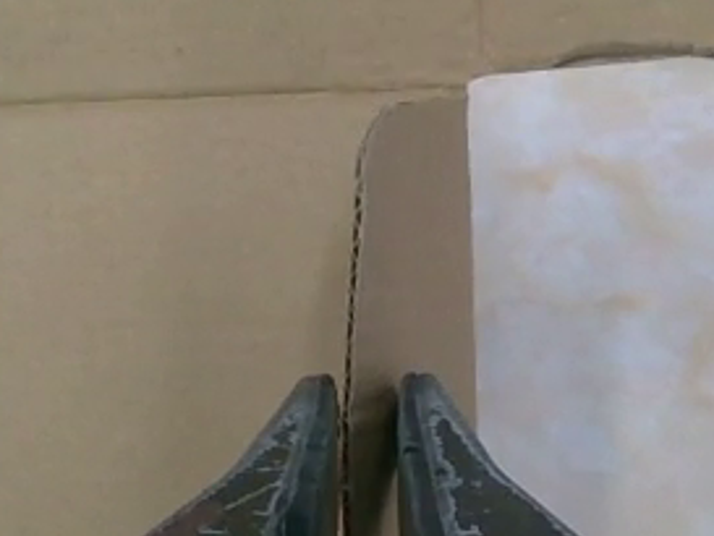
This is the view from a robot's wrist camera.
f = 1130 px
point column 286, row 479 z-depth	10.6 cm.
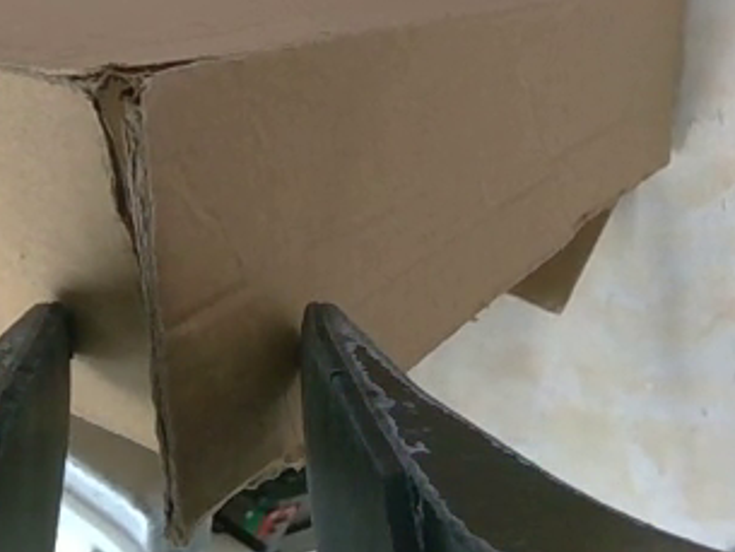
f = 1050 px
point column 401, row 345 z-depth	18.6 cm.
